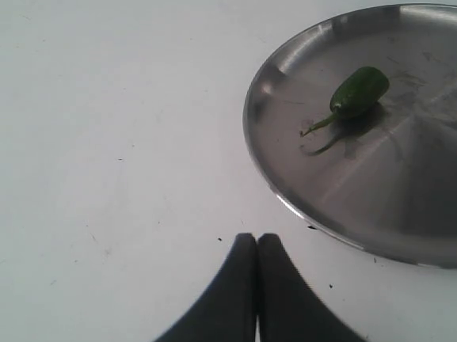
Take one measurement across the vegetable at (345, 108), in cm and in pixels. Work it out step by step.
Actual size: about 2.3 cm
Opposite edges: (332, 95), (354, 117)
Apparent size = sqrt((354 - 332)^2 + (117 - 95)^2) = 31 px
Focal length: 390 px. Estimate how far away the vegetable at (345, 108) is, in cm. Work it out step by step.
Distance from the camera = focal length * actual size / apparent size = 390 * 2.3 / 31 = 28.9 cm
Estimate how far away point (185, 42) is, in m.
0.41
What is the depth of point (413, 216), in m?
0.24
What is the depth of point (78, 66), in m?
0.41
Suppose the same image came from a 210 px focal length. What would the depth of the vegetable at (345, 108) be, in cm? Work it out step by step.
Distance from the camera = focal length * actual size / apparent size = 210 * 2.3 / 31 = 15.6 cm
